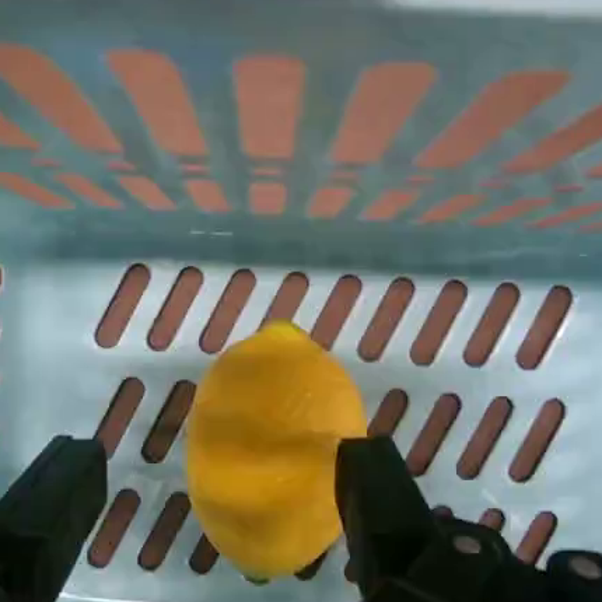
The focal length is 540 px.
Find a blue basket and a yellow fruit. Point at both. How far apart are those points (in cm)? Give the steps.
Blue basket: pixel (367, 287), depth ≈ 22.4 cm
Yellow fruit: pixel (269, 447), depth ≈ 16.8 cm
Gap across the image ≈ 6.4 cm
Depth gap = 22.4 - 16.8 = 5.6 cm
Total distance = √(gap across the image² + depth gap²) = √(6.4² + 5.6²) = 8.5 cm
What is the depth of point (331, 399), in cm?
17.7
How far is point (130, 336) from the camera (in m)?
0.224
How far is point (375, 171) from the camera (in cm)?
13.3
